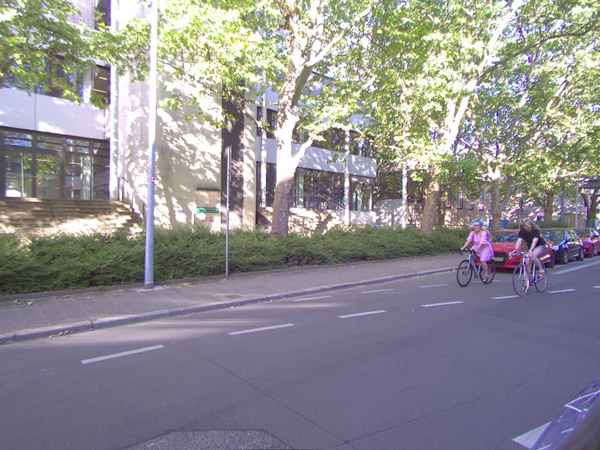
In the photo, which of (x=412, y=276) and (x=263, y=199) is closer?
(x=412, y=276)

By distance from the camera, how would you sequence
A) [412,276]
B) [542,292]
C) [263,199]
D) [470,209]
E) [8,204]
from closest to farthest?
1. [542,292]
2. [412,276]
3. [8,204]
4. [263,199]
5. [470,209]

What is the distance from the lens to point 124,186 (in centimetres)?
1643

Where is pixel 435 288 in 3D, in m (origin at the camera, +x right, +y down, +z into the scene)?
(3.22, 1.46, 9.15)

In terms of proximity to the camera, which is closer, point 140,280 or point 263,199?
point 140,280

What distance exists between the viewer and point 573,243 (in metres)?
16.3

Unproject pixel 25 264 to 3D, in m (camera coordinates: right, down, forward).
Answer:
(-5.08, 0.70, 6.61)

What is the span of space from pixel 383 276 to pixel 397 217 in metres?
34.6

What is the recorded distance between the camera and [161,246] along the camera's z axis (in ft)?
29.9

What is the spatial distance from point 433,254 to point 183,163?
38.9 feet

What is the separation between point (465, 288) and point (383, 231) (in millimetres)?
6889

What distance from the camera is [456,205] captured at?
52064 mm

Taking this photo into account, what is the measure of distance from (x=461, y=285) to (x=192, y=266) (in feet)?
22.0

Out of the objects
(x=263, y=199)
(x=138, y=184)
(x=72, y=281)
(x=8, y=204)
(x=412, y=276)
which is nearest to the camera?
(x=72, y=281)

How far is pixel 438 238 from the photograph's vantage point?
17121 millimetres

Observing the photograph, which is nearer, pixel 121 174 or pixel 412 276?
pixel 412 276

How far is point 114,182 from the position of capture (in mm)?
15750

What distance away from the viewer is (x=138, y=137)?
52.8 feet

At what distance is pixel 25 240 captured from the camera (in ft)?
24.7

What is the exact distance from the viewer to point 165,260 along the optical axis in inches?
346

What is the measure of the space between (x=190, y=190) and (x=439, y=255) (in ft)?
37.7

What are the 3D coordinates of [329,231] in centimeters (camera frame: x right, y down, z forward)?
(113, 23, 1439)

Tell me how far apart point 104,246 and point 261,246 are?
410 centimetres
